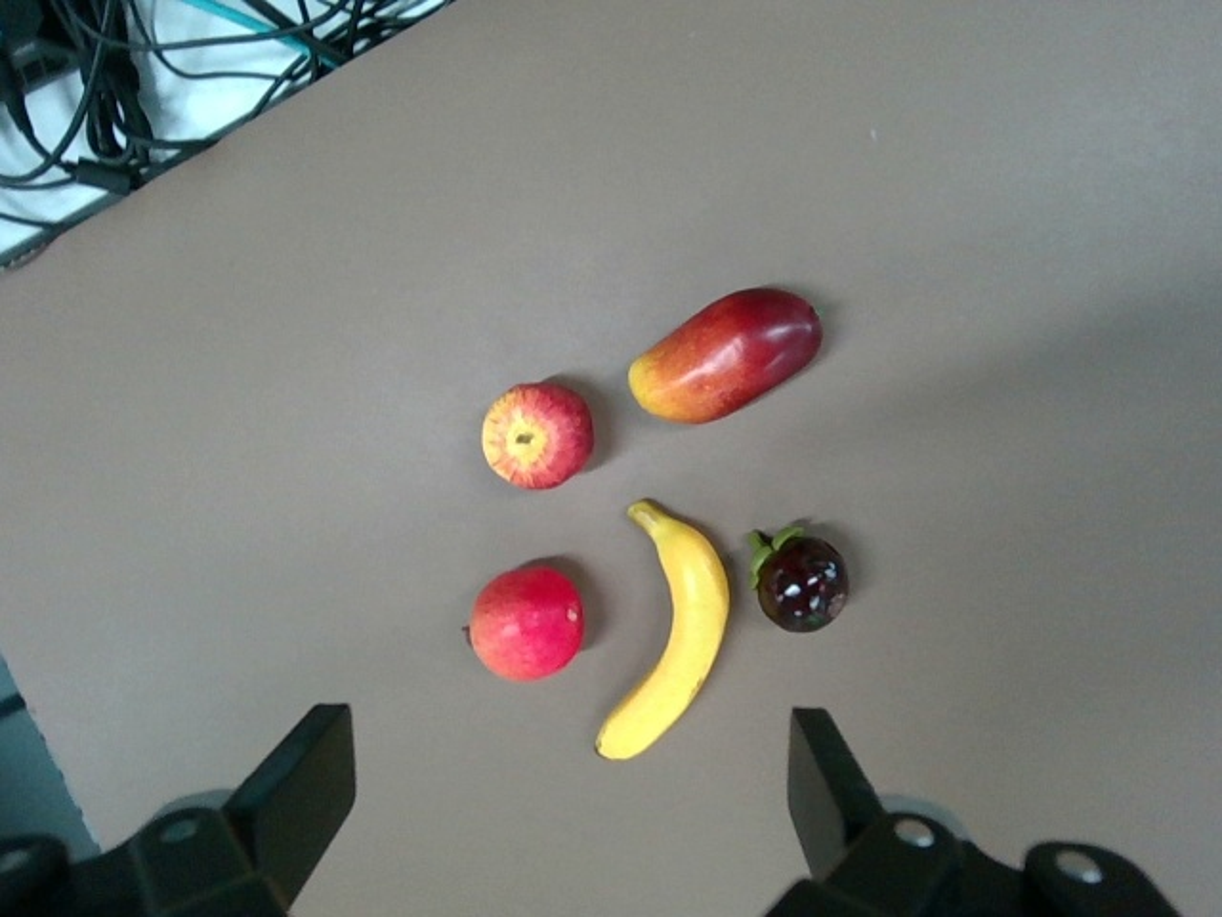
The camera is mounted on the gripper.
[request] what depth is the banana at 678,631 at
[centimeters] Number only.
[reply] 49.7
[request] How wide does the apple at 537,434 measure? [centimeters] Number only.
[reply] 7.0
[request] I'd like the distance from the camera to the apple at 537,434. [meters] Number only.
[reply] 0.463
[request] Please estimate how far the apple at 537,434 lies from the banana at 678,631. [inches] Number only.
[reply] 6.4
